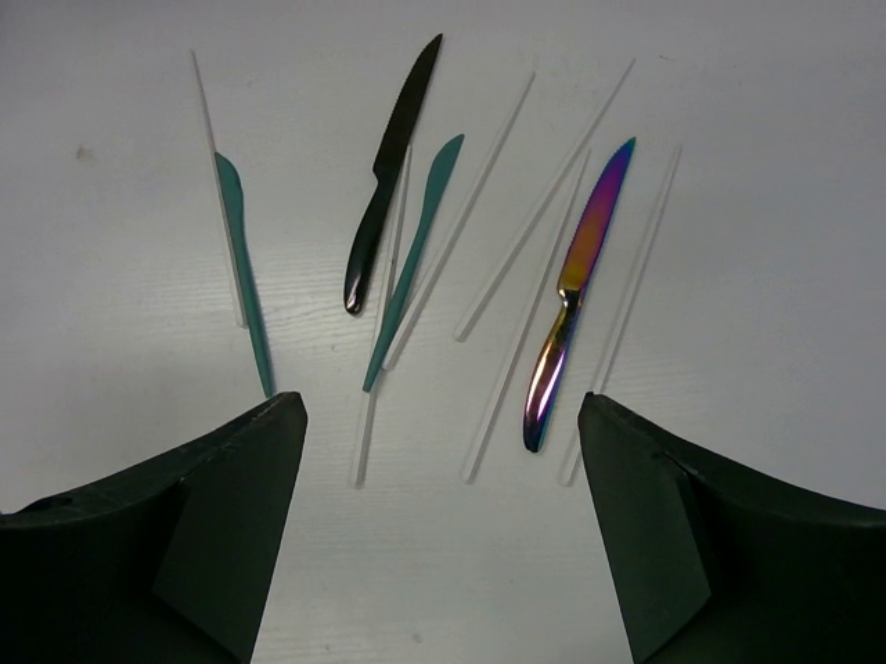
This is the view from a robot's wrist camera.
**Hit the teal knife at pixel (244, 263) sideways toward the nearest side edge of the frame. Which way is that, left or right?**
left

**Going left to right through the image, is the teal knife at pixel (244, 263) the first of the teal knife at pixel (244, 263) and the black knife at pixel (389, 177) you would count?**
yes

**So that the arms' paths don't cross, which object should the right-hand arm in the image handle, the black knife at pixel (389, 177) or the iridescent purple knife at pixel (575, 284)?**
the iridescent purple knife

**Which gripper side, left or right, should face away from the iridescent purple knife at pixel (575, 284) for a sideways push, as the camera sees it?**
left

